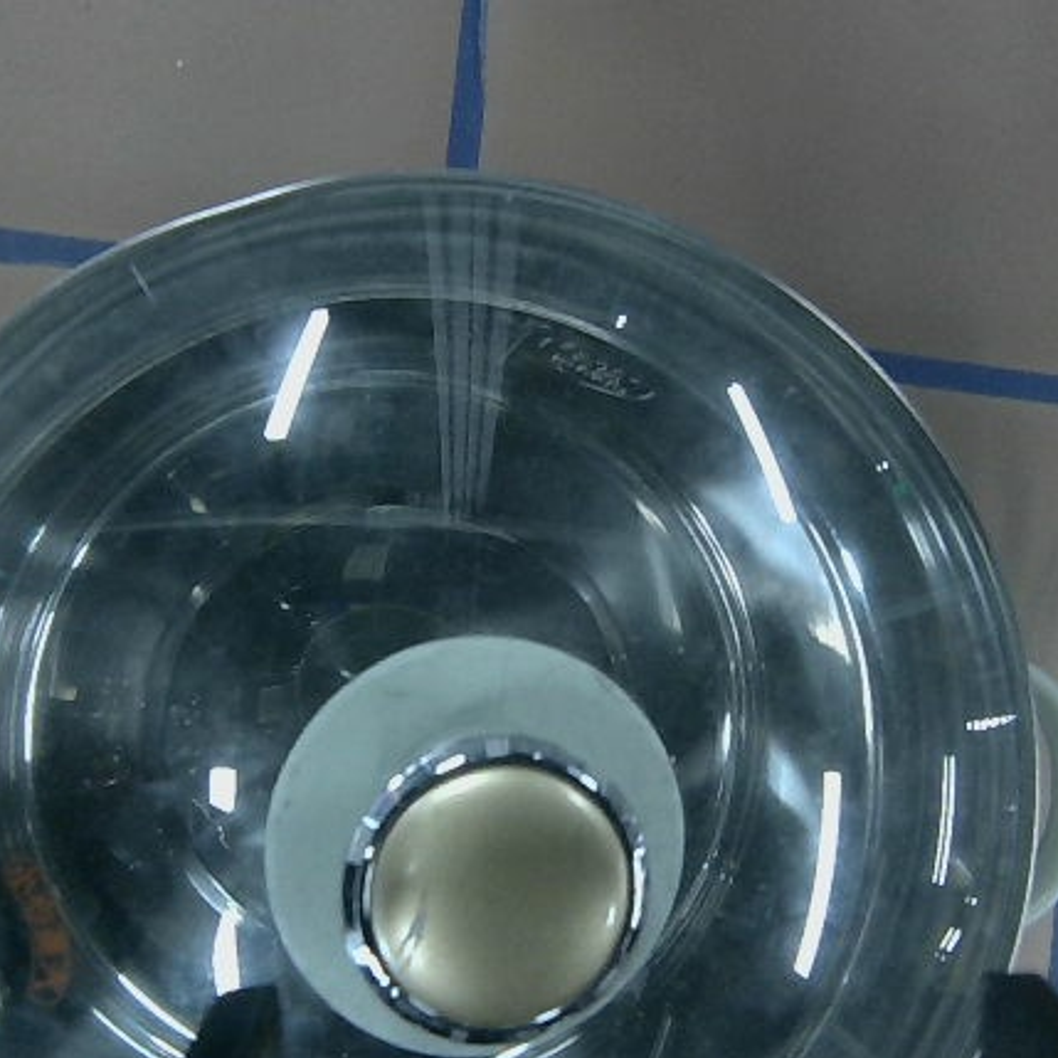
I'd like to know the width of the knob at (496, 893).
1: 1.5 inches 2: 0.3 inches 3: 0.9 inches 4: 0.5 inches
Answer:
1: 1.5 inches
